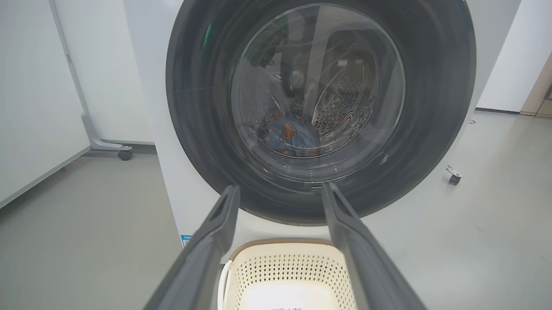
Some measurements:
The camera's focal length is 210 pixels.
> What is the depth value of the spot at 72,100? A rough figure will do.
0.86 m
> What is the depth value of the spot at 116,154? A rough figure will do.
0.97 m
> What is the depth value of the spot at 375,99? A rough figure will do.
0.37 m
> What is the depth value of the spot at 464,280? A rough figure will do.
0.68 m
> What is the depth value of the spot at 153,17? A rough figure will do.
0.28 m
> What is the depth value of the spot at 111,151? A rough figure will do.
0.98 m
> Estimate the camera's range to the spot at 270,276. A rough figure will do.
0.53 m
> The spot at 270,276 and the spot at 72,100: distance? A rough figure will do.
1.08 m
